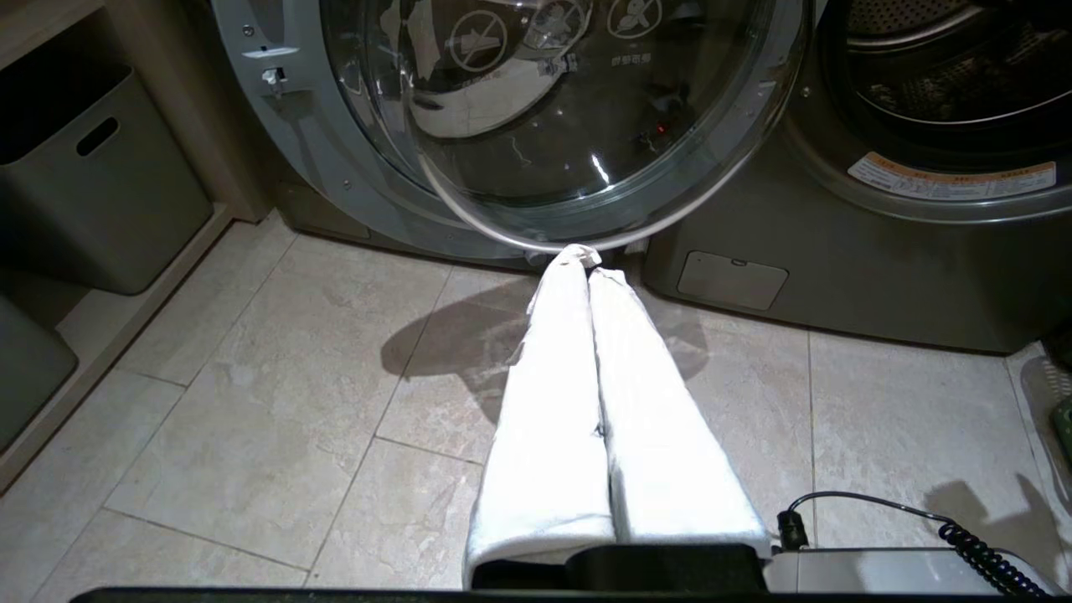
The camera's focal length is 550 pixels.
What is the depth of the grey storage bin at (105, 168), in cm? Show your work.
Real size ≈ 37.7 cm
Endpoints: (105, 64), (105, 289)
Apparent size = 289 - 64 = 225 px
Depth = focal length × real size / apparent size = 550 × 37.7 / 225 = 92.2 cm
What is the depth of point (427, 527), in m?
0.81
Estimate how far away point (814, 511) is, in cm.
81.9
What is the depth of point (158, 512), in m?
0.83
